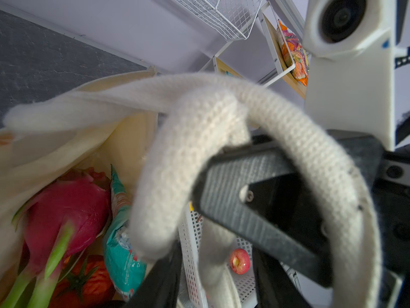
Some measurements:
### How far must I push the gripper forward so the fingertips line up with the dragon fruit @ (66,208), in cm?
Looks like 9 centimeters.

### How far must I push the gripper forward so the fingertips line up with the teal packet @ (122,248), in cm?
Looks like 7 centimeters.

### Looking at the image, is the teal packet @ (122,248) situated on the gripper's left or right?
Should be left.

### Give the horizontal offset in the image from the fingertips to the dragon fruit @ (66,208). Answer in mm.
About 173 millimeters left.

